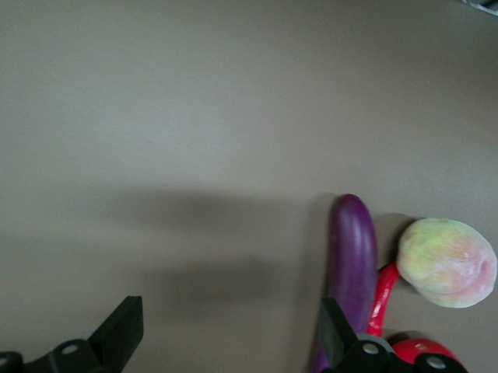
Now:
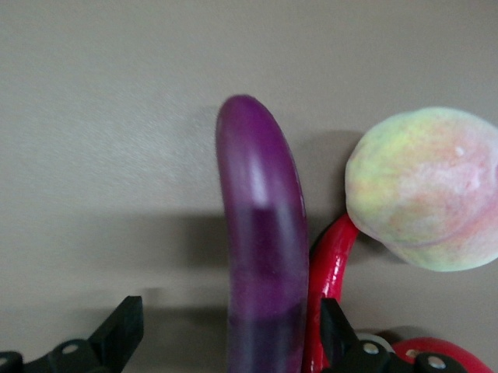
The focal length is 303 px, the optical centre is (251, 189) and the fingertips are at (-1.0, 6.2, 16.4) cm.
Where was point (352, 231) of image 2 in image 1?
[396, 275]
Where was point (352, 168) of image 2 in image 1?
[406, 245]
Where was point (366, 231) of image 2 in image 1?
[406, 279]
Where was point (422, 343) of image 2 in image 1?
[421, 342]
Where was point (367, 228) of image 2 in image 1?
[408, 278]
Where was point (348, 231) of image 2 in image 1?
[394, 275]
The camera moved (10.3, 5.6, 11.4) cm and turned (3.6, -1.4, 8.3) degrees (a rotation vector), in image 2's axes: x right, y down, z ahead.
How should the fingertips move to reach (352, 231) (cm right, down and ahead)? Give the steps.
In image 1: (396, 275)
Lens distortion: small
Without the rotation = (396, 275) rotated by (-3.6, 1.4, -8.3) degrees = (421, 274)
Parallax in x = 421 - 352 = 69 px
Pixels from centre = 421 - 251 = 170 px
Depth = (focal length * move right - pixels from centre * move ahead) / parallax = (303 * 10.3 - 170 * 11.4) / 69 = (3120.9 - 1938) / 69 = 1182.9 / 69 = 17.1 cm
Right of the camera = (x - centre x) * depth / focal length = (352 - 251) * 17.1 / 303 = 5.7 cm
Down from the camera = (y - centre y) * depth / focal length = (231 - 189) * 17.1 / 303 = 2.4 cm
Offset = (right, down, depth) - fingertips = (5.7, 2.4, 17.1) - (-1.0, 6.2, 16.4) = (6.7, -3.8, 0.7) cm
Between the fingers? no
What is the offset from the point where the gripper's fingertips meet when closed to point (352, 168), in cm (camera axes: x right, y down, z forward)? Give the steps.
In image 1: (406, 245)
Lens distortion: small
Without the rotation = (406, 245) rotated by (-3.6, 1.4, -8.3) degrees = (425, 242)
Parallax in y = 242 - 168 = 74 px
Pixels from centre = 242 - 189 = 53 px
Depth = (focal length * move down - pixels from centre * move ahead) / parallax = (303 * 5.6 - 53 * 11.4) / 74 = (1696.8 - 604.2) / 74 = 1092.6 / 74 = 14.8 cm
Right of the camera = (x - centre x) * depth / focal length = (352 - 251) * 14.8 / 303 = 4.9 cm
Down from the camera = (y - centre y) * depth / focal length = (168 - 189) * 14.8 / 303 = -1.0 cm
Offset = (right, down, depth) - fingertips = (4.9, -1.0, 14.8) - (-1.0, 6.2, 16.4) = (5.9, -7.2, -1.6) cm
Between the fingers? no
